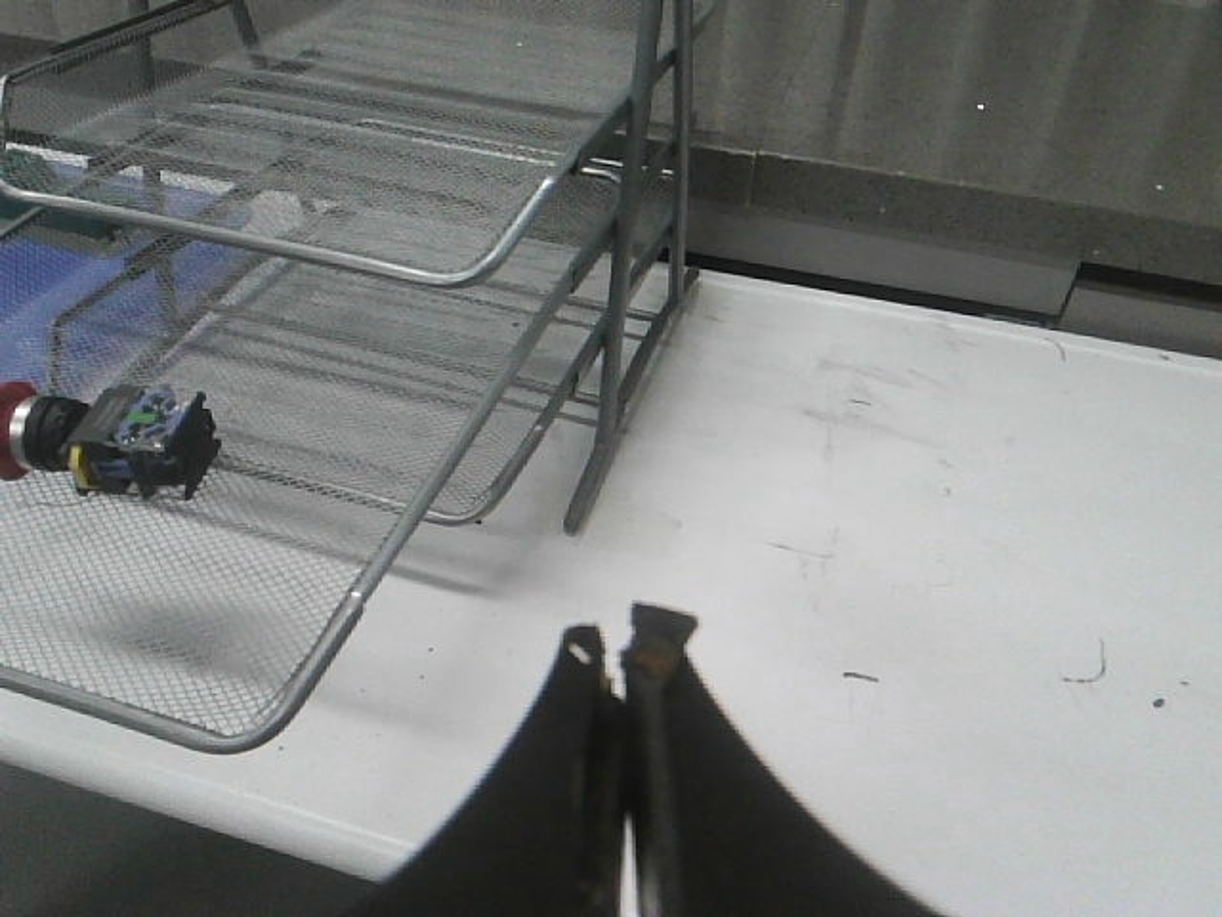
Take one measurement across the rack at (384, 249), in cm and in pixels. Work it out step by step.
Actual span ≈ 31.5 cm
Opposite edges: (42, 376), (640, 376)
Apparent span = 640 − 42 = 598 px
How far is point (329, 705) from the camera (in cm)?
39.3
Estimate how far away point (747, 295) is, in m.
0.678
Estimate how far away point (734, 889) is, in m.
0.063
